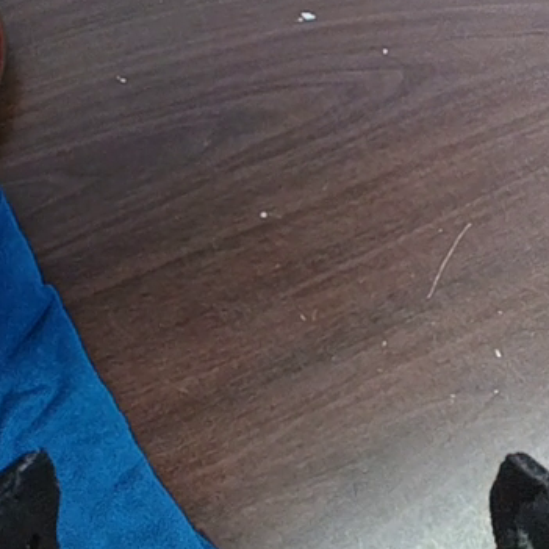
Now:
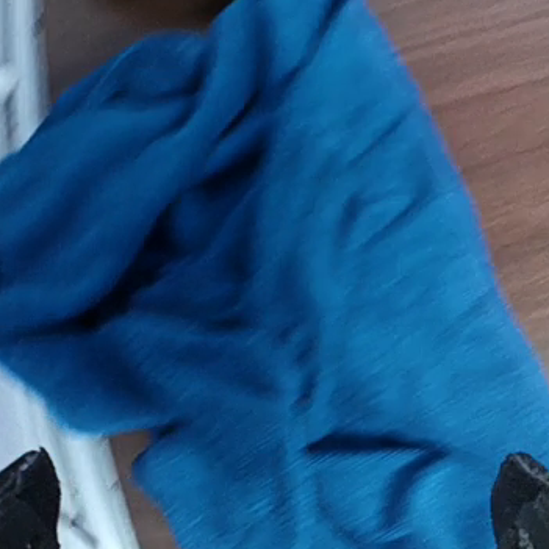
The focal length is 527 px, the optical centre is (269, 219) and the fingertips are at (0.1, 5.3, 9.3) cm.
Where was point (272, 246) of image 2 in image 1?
out of view
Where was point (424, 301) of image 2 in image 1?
[78, 478]
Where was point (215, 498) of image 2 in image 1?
out of view
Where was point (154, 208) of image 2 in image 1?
out of view
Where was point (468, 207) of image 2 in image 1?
[105, 394]
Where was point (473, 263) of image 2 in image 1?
[117, 442]
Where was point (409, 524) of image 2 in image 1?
out of view
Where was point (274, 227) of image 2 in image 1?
out of view
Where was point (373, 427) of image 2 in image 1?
out of view
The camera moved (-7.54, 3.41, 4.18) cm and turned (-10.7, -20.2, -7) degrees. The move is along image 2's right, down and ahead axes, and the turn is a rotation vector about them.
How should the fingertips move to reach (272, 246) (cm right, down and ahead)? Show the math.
In image 1: out of view, so can't triangulate
Depth ≈ 17.7 cm
Right of the camera = (x - centre x) × depth / focal length = (272 - 269) × 17.7 / 527 = 0.1 cm
Down from the camera = (y - centre y) × depth / focal length = (246 - 219) × 17.7 / 527 = 0.9 cm
From the fingertips = (right, down, depth) - fingertips = (0.1, 0.9, 17.7) - (0.1, 5.3, 9.3) = (0.0, -4.4, 8.4) cm
Between the fingers? no
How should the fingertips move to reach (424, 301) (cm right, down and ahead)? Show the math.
In image 1: (78, 478)
Lens distortion: too large to triangulate
Depth ≈ 19.3 cm
Right of the camera ≈ 5.9 cm
Down from the camera ≈ 3.1 cm
From the fingertips = (right, down, depth) - fingertips = (5.9, 3.1, 19.3) - (0.1, 5.3, 9.3) = (5.8, -2.2, 10.0) cm
Between the fingers? no
